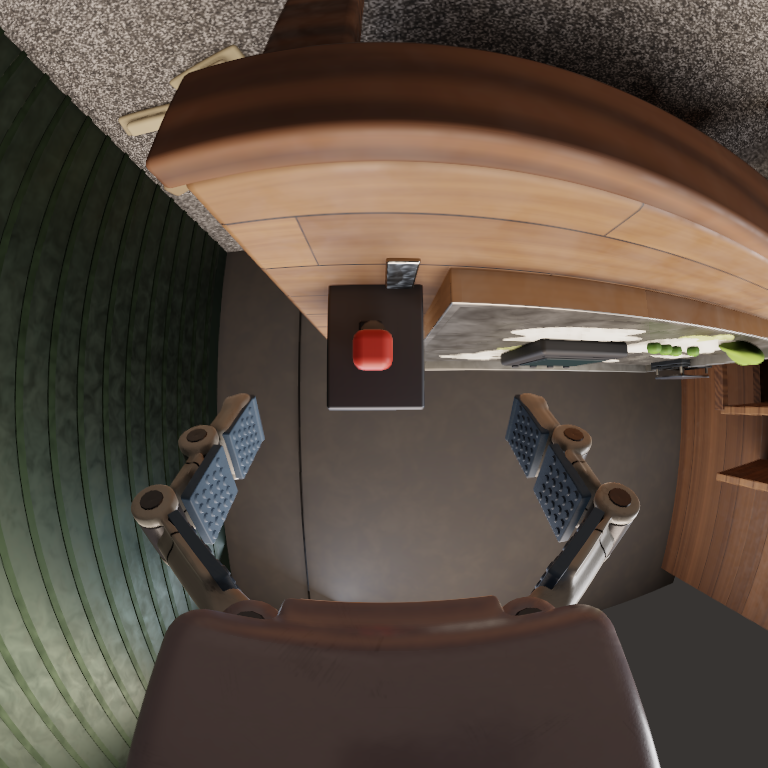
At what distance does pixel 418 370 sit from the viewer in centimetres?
34.1

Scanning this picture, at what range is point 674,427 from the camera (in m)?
1.674

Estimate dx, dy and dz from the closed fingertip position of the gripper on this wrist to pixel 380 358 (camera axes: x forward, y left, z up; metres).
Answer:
(0.089, 0.003, 0.031)

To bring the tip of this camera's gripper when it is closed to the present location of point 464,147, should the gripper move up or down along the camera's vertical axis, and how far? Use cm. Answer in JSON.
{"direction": "up", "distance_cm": 12.6}

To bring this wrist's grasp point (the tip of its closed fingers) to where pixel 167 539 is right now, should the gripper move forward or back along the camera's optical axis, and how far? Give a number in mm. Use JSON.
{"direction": "back", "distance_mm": 68}

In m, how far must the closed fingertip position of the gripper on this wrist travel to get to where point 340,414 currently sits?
1.546

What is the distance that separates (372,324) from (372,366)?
3.9cm

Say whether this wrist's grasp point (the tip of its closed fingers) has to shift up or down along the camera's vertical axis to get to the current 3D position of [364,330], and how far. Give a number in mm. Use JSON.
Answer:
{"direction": "up", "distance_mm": 50}

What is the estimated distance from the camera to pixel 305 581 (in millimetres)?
1626

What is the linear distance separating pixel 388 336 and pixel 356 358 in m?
0.027

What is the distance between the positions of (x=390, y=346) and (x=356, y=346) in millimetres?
23

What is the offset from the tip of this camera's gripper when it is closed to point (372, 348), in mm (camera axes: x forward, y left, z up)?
(89, 8, 38)

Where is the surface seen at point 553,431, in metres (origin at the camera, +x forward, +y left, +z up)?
(0.112, -0.062, -0.017)

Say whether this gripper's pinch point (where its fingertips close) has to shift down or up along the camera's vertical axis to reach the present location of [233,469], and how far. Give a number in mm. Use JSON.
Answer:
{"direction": "down", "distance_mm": 18}

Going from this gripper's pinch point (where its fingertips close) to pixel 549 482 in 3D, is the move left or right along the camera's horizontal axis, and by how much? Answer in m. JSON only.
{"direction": "right", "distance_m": 0.055}

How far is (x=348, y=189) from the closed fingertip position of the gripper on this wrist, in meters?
0.130

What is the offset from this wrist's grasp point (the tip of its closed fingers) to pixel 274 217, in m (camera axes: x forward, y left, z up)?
(0.058, 0.073, 0.123)

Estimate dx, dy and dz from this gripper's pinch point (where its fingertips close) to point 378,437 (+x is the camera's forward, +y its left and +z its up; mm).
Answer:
(1522, 28, -250)

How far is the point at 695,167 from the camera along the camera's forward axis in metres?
0.122

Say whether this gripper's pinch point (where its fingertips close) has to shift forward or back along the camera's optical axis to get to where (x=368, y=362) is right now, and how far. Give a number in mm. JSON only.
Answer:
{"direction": "forward", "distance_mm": 89}
